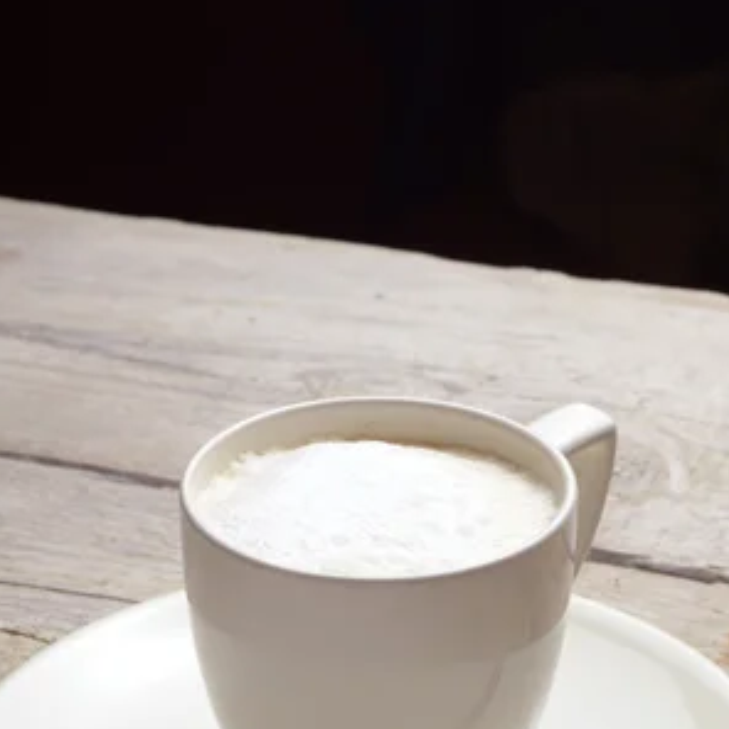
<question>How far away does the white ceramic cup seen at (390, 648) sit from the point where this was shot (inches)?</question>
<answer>20.7 inches.</answer>
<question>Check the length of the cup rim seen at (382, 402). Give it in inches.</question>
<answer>3.0 inches.</answer>
